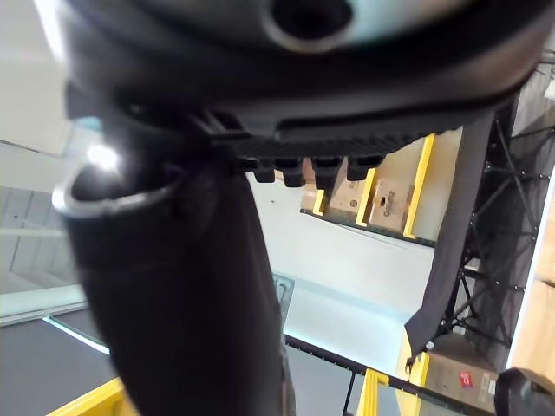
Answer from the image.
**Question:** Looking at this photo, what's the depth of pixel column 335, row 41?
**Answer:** Estimated at 2 inches.

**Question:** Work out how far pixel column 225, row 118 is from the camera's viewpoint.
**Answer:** The depth is 2 inches.

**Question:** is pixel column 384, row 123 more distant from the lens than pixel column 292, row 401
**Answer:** no

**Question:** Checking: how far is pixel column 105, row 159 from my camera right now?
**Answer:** It's about 2 inches away.

